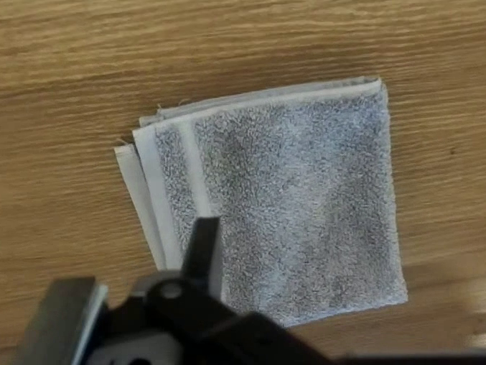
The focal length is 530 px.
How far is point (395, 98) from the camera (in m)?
0.358
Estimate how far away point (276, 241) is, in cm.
36.1
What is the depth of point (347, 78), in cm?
33.4
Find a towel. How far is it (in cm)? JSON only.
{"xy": [298, 184], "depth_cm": 35.3}
